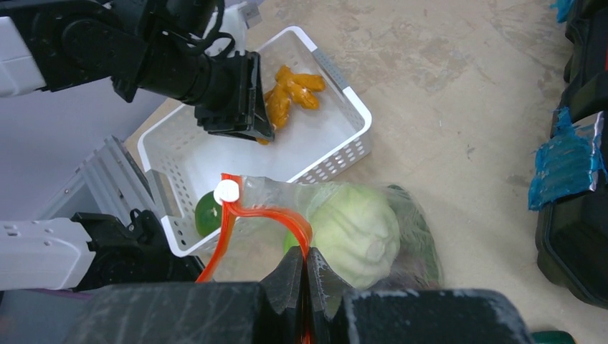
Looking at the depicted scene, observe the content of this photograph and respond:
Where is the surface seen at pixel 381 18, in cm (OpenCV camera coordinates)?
(11.7, -25.7, 50.6)

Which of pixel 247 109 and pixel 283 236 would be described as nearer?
pixel 247 109

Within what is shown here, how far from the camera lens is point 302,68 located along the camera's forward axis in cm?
51.1

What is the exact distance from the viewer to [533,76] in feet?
1.323

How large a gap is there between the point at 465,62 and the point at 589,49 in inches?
6.53

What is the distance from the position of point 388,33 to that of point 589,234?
395mm

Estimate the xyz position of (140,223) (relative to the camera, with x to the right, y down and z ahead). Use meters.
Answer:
(-0.275, 0.078, 0.502)

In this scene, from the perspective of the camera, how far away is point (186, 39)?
11.34 inches

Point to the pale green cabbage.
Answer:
[355,229]

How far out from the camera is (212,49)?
36.8cm

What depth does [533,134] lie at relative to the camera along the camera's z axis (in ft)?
1.250

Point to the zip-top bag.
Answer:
[265, 197]

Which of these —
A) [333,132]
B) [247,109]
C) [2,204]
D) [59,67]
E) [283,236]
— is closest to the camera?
[59,67]

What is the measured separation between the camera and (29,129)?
1.666ft

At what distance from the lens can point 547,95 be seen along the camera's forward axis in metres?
0.390

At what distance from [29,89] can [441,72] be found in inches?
17.99

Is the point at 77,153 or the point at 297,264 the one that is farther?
the point at 77,153

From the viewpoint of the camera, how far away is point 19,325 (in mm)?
527

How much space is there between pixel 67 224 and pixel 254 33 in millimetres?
437
